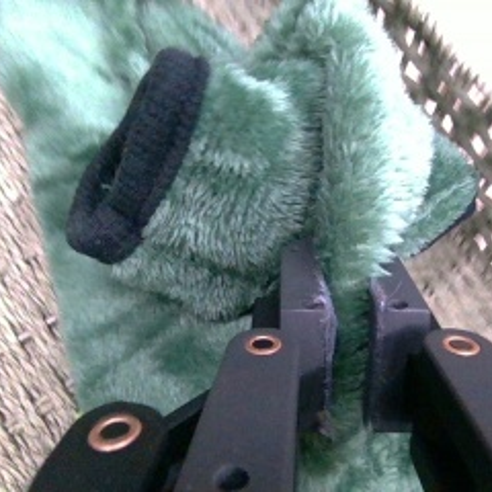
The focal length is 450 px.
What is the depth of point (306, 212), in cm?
11.7
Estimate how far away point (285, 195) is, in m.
0.116
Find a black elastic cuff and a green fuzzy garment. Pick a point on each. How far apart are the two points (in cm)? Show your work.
Black elastic cuff: at (132, 154), depth ≈ 11.5 cm
Green fuzzy garment: at (271, 206), depth ≈ 11.8 cm
Gap in the image plane ≈ 3.8 cm
Depth gap = 11.8 - 11.5 = 0.3 cm
Distance = sqrt(gap in the image plane^2 + depth gap^2) = sqrt(3.8^2 + 0.3^2) = 3.8 cm
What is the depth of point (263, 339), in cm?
7.4
